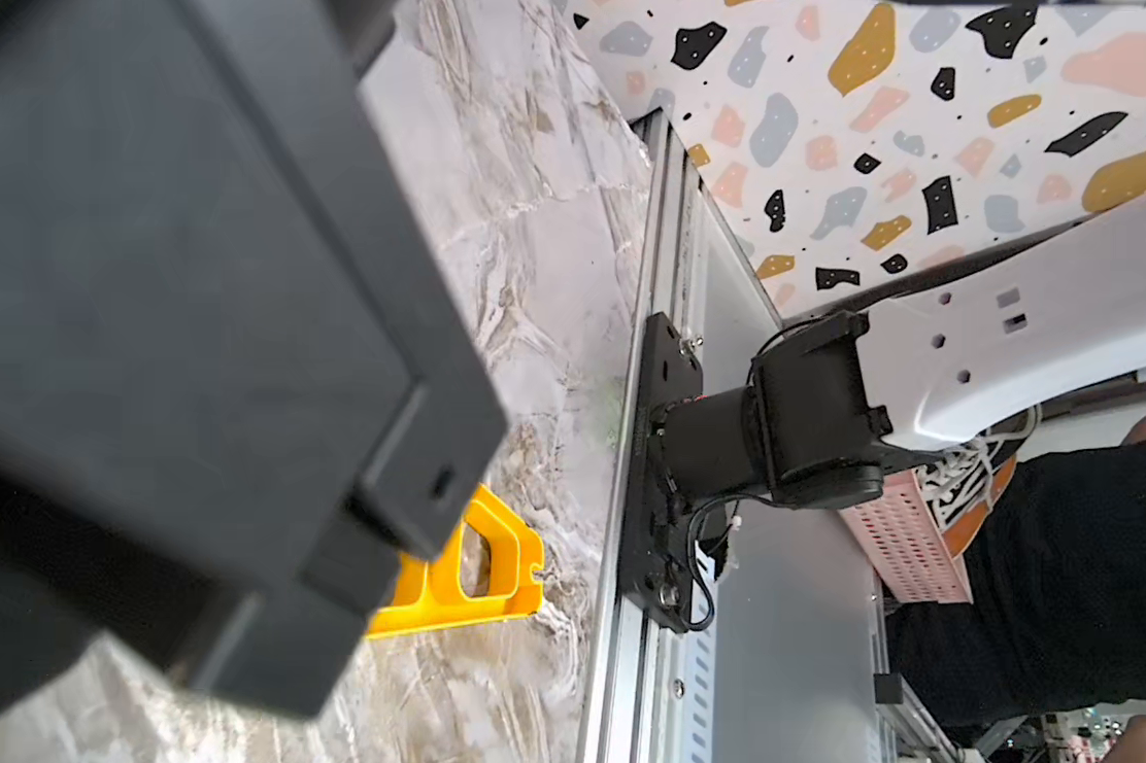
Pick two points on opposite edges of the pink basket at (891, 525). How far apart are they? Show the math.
Real size ≈ 8.7 cm
Opposite edges: (875, 568), (940, 532)
Size in pixels = √((940 − 875)² + (568 − 532)²) = 74 px
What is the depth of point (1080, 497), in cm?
80.0
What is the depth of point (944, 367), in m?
0.298
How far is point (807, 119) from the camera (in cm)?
57.4
